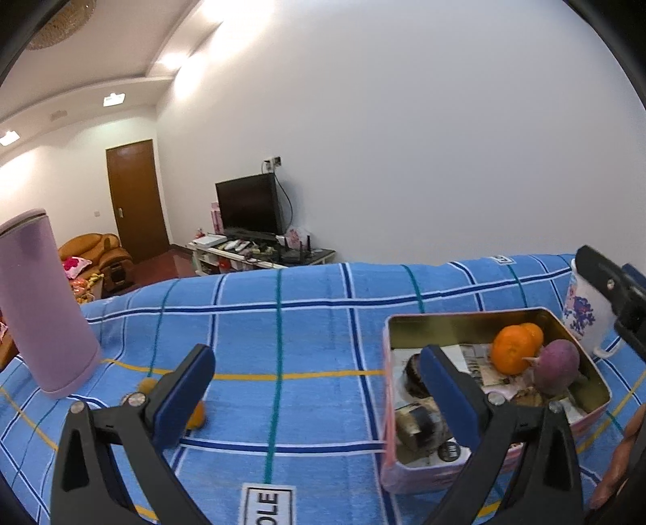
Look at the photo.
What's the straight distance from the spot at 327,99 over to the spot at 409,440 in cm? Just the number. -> 158.2
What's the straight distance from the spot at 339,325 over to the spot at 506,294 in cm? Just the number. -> 21.6
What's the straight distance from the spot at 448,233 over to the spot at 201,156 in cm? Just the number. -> 254.0
